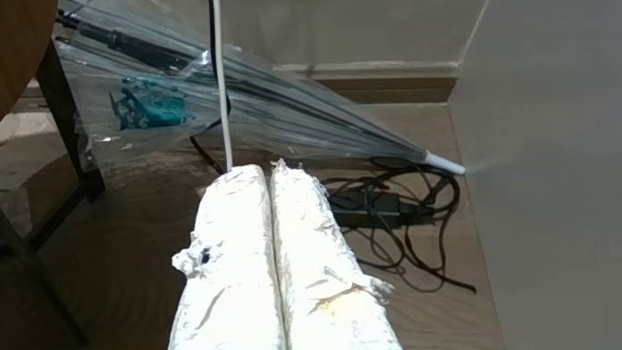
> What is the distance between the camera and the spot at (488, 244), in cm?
81.9
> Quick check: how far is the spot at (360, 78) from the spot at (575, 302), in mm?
445
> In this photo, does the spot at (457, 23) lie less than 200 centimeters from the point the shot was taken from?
Yes
